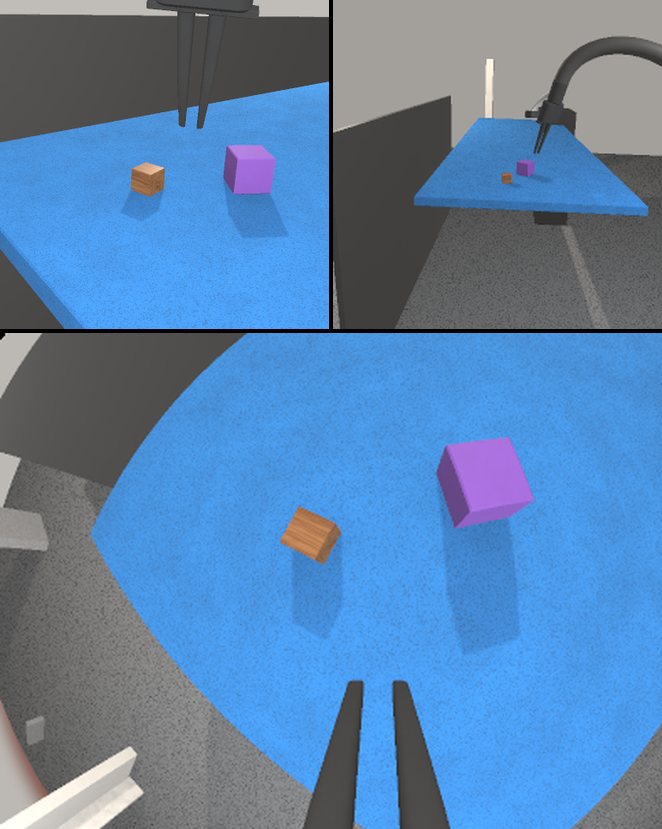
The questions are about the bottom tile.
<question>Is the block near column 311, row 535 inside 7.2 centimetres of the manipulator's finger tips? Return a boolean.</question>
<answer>false</answer>
